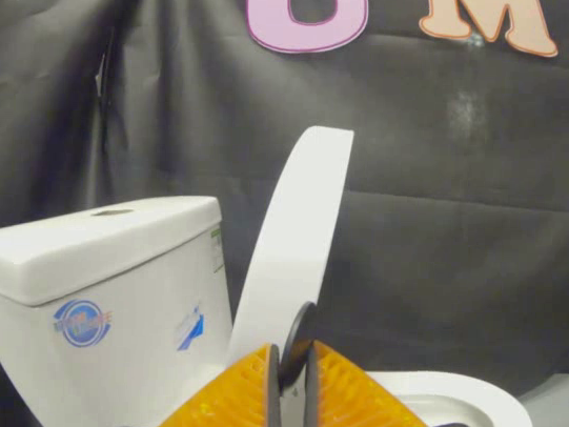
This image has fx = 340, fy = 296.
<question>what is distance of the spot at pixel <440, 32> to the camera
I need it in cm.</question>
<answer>60.5 cm</answer>
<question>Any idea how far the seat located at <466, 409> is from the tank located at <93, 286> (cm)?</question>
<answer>50.7 cm</answer>
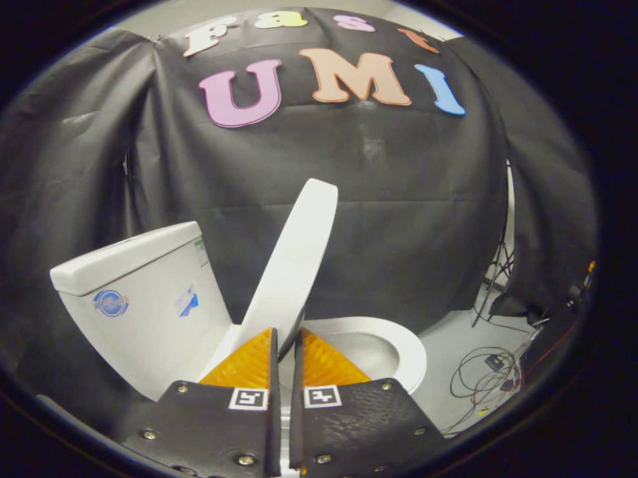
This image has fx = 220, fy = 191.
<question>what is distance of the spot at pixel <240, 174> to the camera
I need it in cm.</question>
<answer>69.2 cm</answer>
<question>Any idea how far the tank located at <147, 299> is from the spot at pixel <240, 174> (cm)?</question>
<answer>58.0 cm</answer>
